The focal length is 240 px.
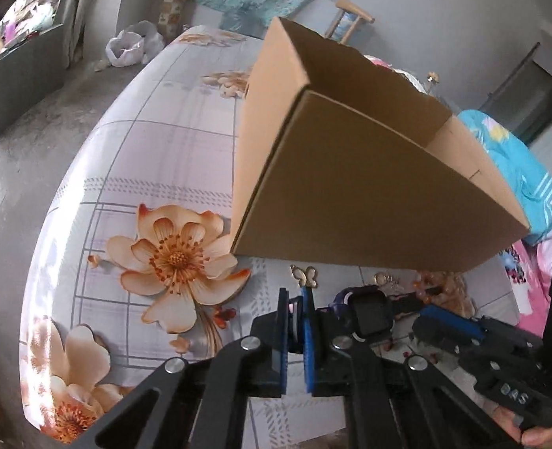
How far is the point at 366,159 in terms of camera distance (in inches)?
3.46

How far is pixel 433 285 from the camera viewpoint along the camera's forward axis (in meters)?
0.204

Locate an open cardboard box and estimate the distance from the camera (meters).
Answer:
(354,178), 0.097 meters

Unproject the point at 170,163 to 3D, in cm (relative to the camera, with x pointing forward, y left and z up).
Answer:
(17.5, 8.3, 4.9)

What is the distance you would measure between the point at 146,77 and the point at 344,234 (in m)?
0.301

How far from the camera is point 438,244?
158 millimetres

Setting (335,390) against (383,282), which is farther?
(383,282)

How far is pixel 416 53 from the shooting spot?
5.045 feet

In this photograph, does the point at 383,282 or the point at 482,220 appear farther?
the point at 383,282

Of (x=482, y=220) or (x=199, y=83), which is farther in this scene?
(x=199, y=83)

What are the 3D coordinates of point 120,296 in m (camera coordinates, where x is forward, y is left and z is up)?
(0.110, 0.087, -0.038)

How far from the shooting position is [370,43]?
158.1 cm

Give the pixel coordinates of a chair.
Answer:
[348, 16]

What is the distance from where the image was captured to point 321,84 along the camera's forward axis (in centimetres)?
25.9

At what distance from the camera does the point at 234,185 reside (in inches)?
6.97

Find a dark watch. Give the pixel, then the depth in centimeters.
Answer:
(370, 318), 13.8 centimeters

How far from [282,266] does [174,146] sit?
5.23 inches

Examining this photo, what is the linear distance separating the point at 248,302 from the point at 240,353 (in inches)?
2.72

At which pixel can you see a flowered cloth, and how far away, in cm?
(173,257), 13.7 cm

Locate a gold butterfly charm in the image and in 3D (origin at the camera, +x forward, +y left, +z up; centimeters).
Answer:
[305,275], at (16.4, -2.0, -3.5)

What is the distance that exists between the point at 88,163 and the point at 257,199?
151 millimetres

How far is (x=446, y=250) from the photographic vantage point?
0.169 meters

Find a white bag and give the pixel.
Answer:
(131, 47)
